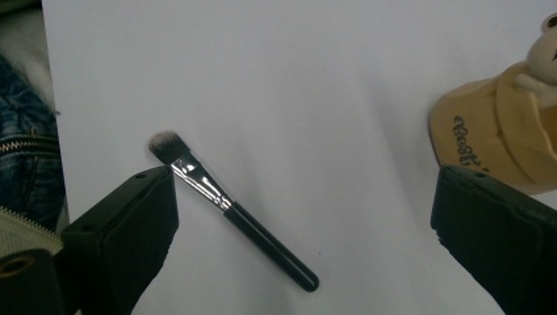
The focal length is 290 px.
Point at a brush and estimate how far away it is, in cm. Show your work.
Location: (233, 211)
Edges: (159, 138), (311, 290)
Span in pixels = sqrt((311 - 159)**2 + (290 - 138)**2) = 215 px
Physical span ~ 13.9 cm
Depth = focal length * physical span / span in pixels = 290 * 13.9 / 215 = 18.7 cm
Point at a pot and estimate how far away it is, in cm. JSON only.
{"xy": [499, 138], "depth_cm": 15.8}
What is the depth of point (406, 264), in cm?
19.4
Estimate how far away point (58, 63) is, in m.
0.193
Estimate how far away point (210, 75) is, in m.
0.206
